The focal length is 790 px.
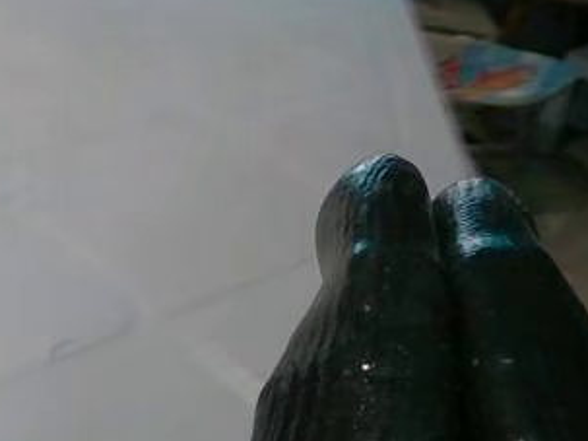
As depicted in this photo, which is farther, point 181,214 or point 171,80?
point 171,80

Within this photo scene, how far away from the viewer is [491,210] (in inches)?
3.39

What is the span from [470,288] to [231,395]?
7.22 inches

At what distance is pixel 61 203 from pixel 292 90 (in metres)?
0.17

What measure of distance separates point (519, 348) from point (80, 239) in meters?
0.25

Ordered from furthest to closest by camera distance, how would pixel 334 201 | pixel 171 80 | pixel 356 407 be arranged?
pixel 171 80
pixel 334 201
pixel 356 407

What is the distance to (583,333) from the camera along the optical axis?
2.60 inches

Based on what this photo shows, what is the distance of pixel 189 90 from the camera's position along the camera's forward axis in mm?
412

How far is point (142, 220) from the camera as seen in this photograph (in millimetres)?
309

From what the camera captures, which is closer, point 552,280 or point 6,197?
point 552,280

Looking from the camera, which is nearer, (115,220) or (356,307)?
(356,307)

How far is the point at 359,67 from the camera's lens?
1.608 ft

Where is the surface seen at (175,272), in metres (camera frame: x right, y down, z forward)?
(-0.042, 0.018, 0.287)

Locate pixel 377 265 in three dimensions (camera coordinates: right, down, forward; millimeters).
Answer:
(8, 4, 72)

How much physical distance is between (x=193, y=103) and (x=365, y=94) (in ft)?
0.36

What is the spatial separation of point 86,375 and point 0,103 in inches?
6.87

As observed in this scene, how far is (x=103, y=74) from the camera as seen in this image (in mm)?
410

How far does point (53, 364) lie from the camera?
0.24 metres

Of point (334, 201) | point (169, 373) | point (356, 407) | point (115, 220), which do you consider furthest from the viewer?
point (115, 220)

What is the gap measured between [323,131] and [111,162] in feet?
0.37

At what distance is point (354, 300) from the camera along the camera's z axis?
0.224 feet

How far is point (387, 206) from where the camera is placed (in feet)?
0.28

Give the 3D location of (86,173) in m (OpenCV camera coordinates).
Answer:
(-0.085, -0.019, 0.329)
